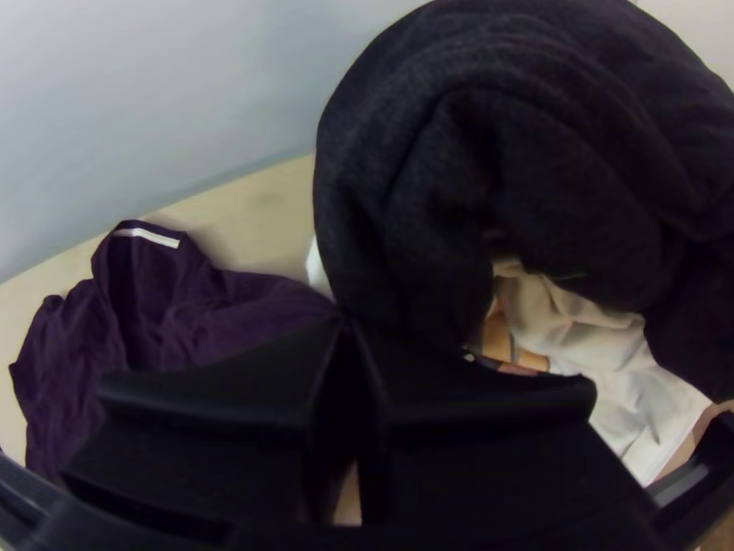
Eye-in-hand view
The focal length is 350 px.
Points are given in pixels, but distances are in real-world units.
The estimated distance from the point at (62, 192) to the point at (232, 107) is 26.6cm.
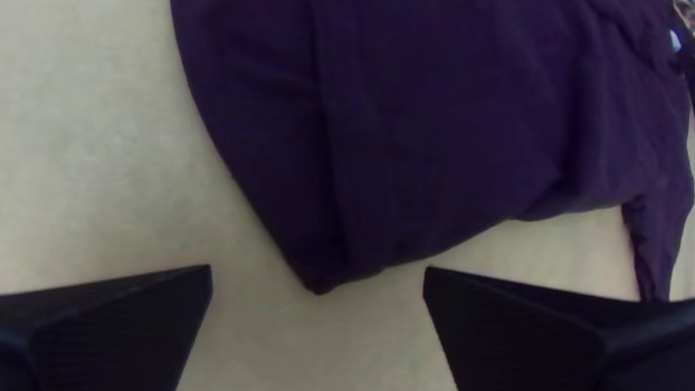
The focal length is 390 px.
The estimated distance from the point at (0, 146) to the point at (638, 111) is 43.5cm.
